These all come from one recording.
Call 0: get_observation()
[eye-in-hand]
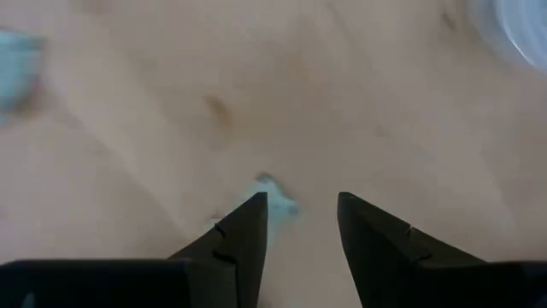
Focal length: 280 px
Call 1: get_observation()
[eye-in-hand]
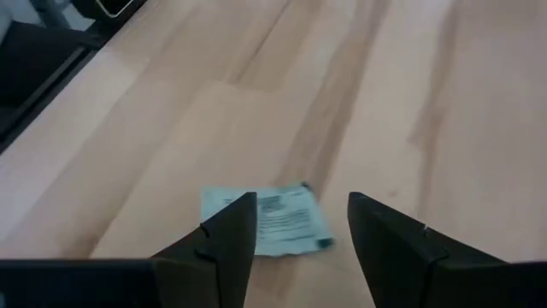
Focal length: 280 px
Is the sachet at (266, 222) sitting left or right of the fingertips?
Left for the sachet at (266, 222).

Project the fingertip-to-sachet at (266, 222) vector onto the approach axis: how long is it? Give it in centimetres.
1.5 centimetres in the pointing direction.

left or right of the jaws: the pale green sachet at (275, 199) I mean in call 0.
Left!

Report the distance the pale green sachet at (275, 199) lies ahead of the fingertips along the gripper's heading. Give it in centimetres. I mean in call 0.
5.8 centimetres more.

